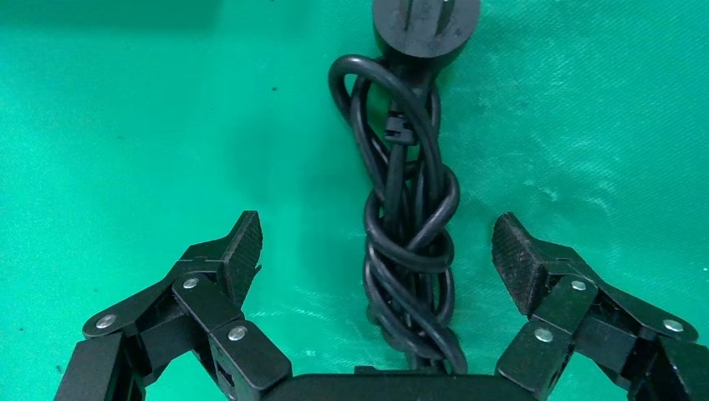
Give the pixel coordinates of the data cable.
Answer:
(410, 233)

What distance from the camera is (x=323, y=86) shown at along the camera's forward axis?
0.159 metres

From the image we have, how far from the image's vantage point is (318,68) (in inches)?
6.20
